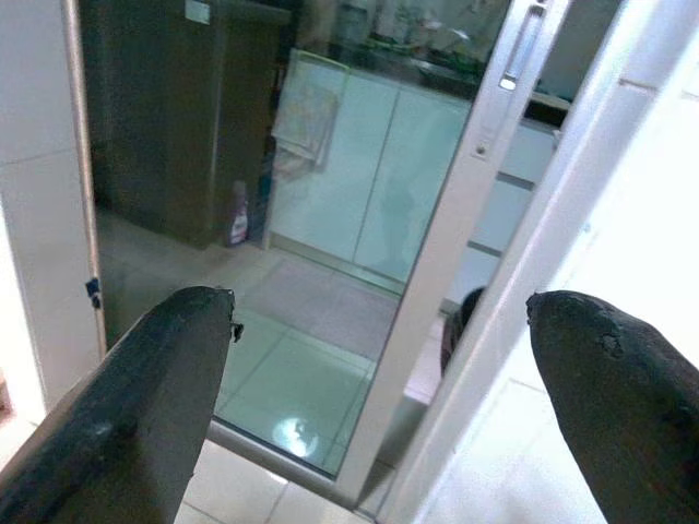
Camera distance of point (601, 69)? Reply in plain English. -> Point (601, 69) lies at roughly 45.6 cm from the camera.
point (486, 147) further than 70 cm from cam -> no
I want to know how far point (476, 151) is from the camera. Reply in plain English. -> Along the camera's viewing axis, point (476, 151) is 52.1 cm out.
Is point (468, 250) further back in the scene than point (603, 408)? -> yes
